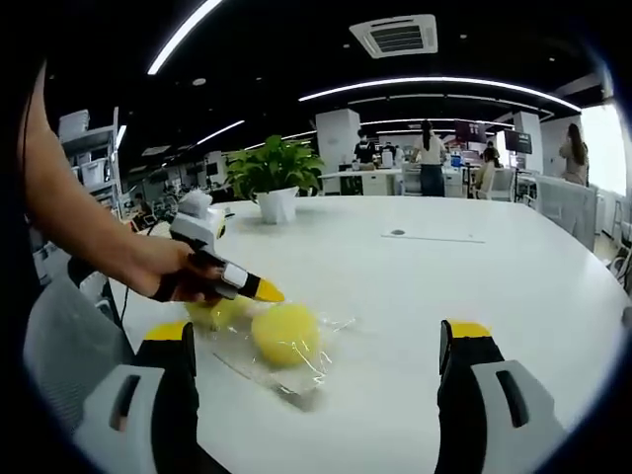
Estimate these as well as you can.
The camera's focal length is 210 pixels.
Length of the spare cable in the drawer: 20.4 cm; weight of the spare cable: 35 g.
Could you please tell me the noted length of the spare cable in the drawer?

20.4 cm

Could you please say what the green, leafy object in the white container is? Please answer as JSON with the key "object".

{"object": "potted plant"}

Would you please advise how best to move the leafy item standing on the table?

Lift by its pot, keeping upright.

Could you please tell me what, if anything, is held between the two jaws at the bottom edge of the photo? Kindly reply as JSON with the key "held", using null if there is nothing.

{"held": null}

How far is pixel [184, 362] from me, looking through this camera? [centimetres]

Pixel [184, 362] sits about 6.0 centimetres away.

